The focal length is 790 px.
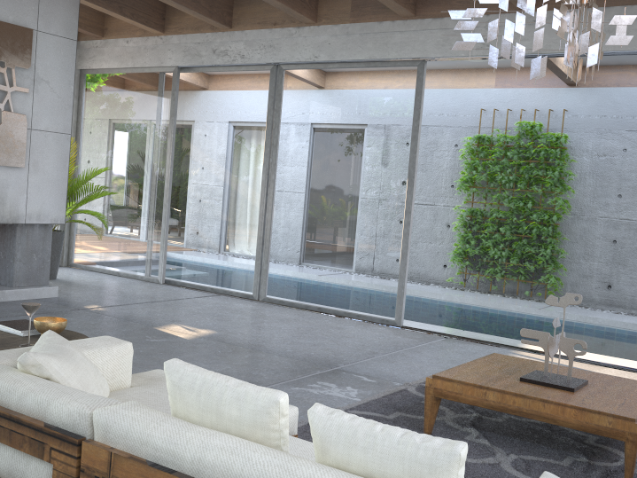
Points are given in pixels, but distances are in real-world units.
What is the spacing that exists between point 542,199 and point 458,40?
171 inches

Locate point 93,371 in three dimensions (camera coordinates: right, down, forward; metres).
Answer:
(-0.96, 0.57, 3.31)

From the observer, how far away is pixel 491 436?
457 cm

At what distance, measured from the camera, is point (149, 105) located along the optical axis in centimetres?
996

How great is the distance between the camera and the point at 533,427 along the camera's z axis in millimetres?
4845

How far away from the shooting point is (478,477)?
387cm

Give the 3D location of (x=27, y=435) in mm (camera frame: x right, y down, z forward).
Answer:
(-1052, 711, 2781)

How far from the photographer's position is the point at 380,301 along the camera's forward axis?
832cm

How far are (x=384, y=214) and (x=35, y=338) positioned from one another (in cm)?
484

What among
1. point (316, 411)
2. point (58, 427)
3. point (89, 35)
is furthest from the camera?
point (89, 35)

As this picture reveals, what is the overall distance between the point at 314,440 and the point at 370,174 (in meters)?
6.15

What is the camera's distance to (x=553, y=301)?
4.60 m

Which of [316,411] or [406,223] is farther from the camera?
[406,223]

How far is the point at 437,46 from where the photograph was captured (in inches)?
307

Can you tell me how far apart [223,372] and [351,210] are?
3369 mm

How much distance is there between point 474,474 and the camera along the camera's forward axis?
12.8ft

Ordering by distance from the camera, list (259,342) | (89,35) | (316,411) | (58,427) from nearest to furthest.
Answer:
(316,411), (58,427), (259,342), (89,35)

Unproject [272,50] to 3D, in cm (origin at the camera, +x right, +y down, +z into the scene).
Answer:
(-52, -212, 886)

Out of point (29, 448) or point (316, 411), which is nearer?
point (316, 411)

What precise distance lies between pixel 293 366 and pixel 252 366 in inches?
13.0

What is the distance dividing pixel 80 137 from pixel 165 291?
9.41 ft

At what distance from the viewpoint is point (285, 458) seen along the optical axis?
232cm

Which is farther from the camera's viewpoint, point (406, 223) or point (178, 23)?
point (178, 23)
